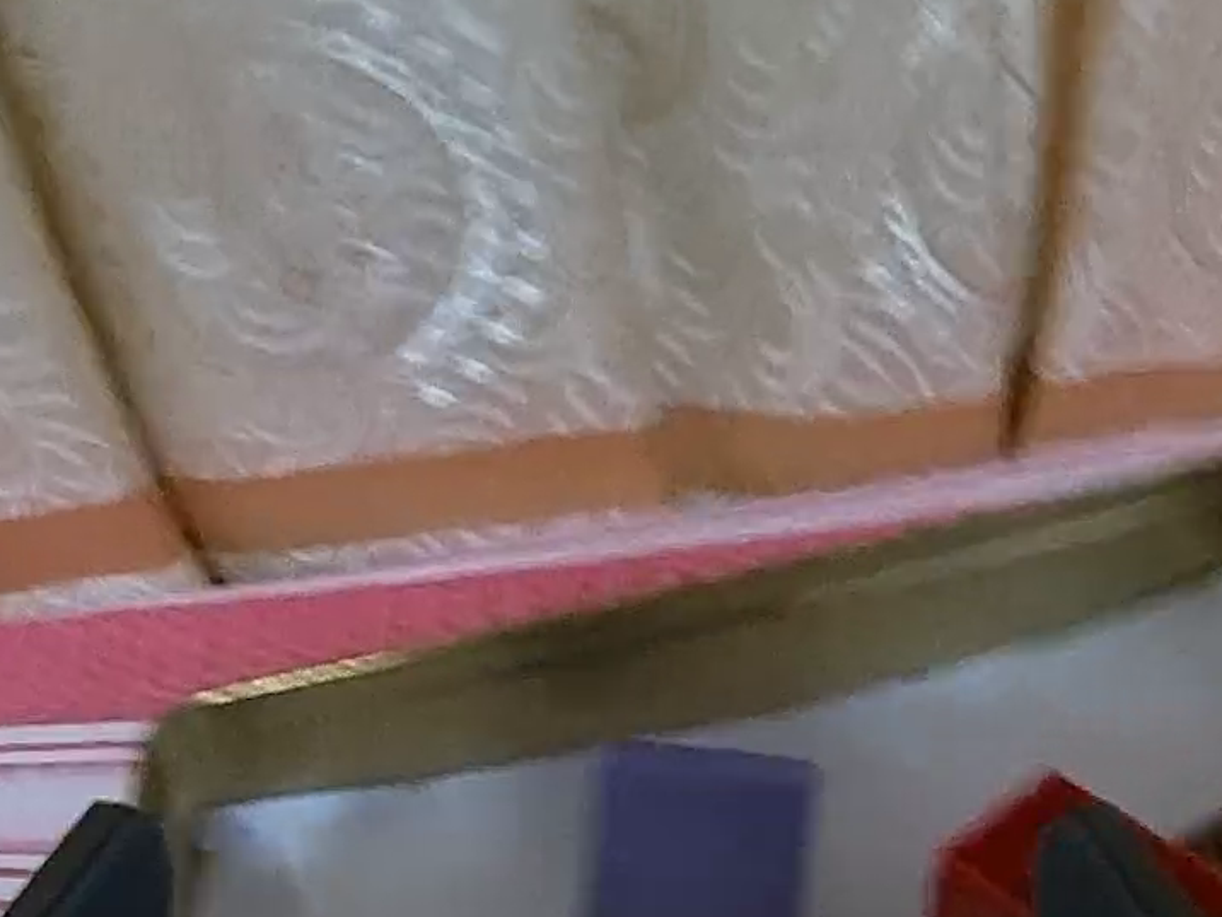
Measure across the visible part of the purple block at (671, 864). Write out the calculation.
Physical size ≈ 4.0 cm
Endpoints: (591, 854), (808, 881)
Size in the image = √((808 - 591)² + (881 - 854)²) = 219 px
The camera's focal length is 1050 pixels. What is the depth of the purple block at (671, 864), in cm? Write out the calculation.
Distance = focal length · physical size / size in the image = 1050 · 4.0 / 219 = 19.2 cm
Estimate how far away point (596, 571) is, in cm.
30.9
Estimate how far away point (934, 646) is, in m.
0.243
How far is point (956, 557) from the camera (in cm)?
23.3
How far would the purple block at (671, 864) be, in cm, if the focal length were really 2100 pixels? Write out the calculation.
Distance = focal length · physical size / size in the image = 2100 · 4.0 / 219 = 38.4 cm
